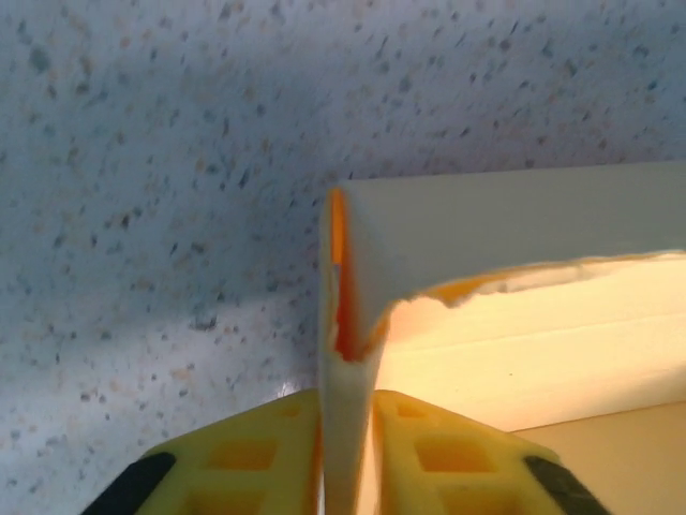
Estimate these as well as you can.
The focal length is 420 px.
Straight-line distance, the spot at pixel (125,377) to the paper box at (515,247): 4.2 inches.
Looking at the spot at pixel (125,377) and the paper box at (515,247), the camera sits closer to the paper box at (515,247).
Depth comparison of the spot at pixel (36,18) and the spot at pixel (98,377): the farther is the spot at pixel (98,377).
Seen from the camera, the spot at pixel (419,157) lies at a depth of 4.5 inches.
